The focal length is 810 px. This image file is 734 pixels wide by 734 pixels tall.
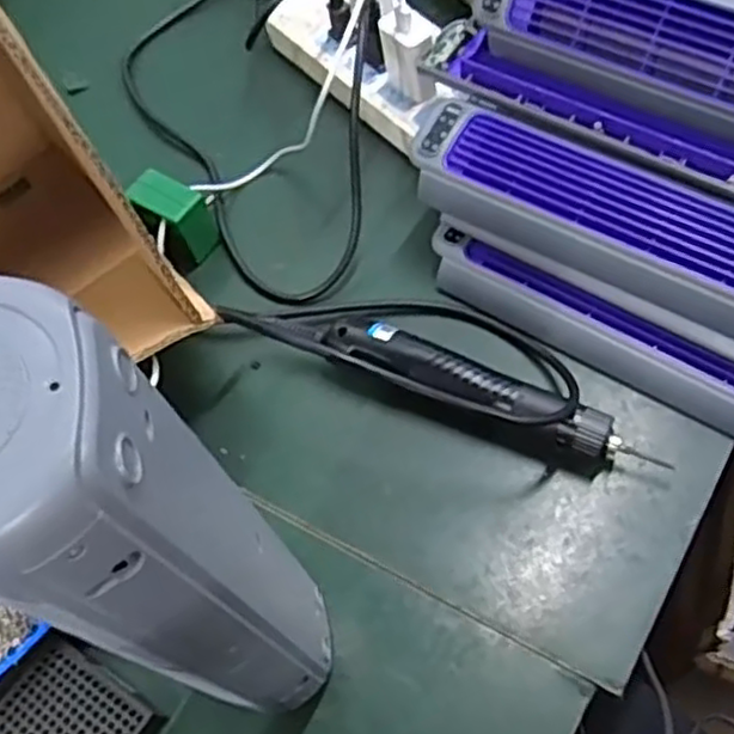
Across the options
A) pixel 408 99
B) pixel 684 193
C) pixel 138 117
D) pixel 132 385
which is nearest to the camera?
pixel 132 385

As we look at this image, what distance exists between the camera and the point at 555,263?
1.788 ft

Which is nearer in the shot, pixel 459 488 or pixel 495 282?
pixel 459 488

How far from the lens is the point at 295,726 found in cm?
45.9

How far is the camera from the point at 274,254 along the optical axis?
25.01 inches

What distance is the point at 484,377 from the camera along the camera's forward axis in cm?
52.0

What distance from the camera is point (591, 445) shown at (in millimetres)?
490

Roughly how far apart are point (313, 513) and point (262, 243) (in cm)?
22.7

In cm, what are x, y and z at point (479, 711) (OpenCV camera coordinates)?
(6.5, 19.8, 44.3)

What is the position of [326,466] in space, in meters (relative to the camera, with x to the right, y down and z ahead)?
(-0.025, 0.069, 0.544)

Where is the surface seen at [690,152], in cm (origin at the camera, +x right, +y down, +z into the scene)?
(20.7, -13.5, 50.9)

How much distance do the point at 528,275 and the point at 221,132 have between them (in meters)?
0.305

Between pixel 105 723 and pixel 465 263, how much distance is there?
37.1cm

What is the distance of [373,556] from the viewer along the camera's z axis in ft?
1.648

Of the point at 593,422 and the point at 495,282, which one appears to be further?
the point at 495,282

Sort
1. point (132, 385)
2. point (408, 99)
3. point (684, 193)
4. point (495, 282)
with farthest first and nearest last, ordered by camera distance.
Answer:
point (408, 99), point (495, 282), point (684, 193), point (132, 385)

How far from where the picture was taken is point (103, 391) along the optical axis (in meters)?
0.224

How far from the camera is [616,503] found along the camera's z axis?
1.626 feet

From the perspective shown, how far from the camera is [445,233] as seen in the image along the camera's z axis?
0.584 m

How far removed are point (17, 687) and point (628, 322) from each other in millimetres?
435

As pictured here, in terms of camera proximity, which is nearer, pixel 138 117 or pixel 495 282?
pixel 495 282

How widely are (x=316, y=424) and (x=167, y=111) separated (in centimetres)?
33.1

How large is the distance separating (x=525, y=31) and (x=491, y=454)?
286 mm
